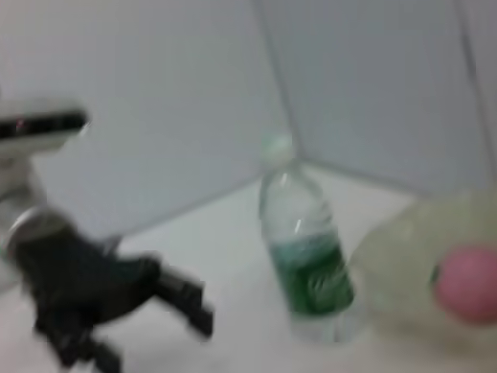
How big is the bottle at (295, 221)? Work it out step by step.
True size ≈ 17.4 cm
Opposite edges: (273, 141), (330, 341)
Size in pixels = √((330 − 273)² + (341 − 141)²) = 208 px
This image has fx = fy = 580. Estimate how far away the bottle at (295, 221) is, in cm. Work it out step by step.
Depth = focal length × true size / size in pixels = 580 × 17.4 / 208 = 48.5 cm
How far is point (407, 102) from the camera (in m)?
0.656
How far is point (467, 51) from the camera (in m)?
0.546
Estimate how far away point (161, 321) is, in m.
0.605
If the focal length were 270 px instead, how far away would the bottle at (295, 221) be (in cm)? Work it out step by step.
Depth = focal length × true size / size in pixels = 270 × 17.4 / 208 = 22.6 cm
